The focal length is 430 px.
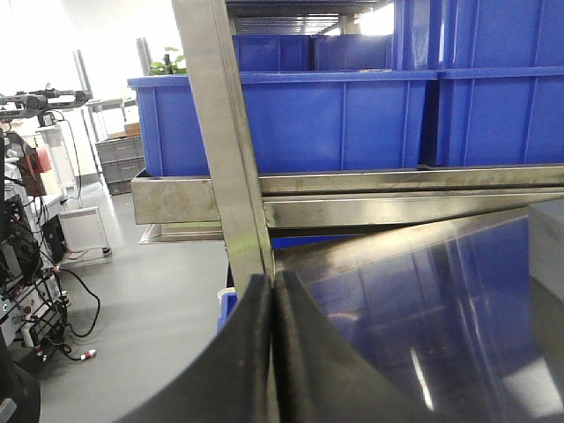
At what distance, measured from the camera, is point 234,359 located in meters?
0.076

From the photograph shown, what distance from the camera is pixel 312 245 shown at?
62.2 centimetres

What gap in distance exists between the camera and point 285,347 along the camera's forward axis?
0.089m

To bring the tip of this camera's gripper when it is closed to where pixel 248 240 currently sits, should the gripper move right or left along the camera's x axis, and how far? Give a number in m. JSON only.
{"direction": "left", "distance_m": 0.037}

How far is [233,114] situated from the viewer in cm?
57.9

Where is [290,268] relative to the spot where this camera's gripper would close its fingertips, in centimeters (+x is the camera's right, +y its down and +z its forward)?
(2.1, 6.7, 43.8)

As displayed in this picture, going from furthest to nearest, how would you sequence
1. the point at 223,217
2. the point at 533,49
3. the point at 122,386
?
1. the point at 122,386
2. the point at 533,49
3. the point at 223,217

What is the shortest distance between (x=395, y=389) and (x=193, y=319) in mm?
1992

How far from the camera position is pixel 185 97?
656mm

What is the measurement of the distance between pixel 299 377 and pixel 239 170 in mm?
532

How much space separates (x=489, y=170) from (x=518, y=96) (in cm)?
13.7

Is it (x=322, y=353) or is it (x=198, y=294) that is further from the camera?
(x=198, y=294)

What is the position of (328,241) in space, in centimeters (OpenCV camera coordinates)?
(7.9, 7.0, 62.9)

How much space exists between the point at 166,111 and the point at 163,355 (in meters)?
1.340

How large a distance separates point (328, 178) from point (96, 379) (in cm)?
143.9

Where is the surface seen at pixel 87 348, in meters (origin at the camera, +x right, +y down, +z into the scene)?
(-0.788, 0.658, 1.852)

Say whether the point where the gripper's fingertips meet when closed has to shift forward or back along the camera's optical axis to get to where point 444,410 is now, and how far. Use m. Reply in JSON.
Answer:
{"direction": "forward", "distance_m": 0.178}

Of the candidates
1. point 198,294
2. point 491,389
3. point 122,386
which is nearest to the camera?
point 491,389

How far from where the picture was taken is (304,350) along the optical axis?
7.9 cm

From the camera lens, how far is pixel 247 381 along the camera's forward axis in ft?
0.226

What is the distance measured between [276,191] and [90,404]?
1.305m

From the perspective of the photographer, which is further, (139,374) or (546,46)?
(139,374)

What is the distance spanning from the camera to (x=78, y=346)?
188.0 centimetres

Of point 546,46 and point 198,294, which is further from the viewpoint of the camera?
point 198,294

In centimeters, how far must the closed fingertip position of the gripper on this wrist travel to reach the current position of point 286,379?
3.5

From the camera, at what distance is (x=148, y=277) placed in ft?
7.970

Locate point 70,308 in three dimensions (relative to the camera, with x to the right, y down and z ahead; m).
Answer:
(-1.024, 0.583, 2.200)
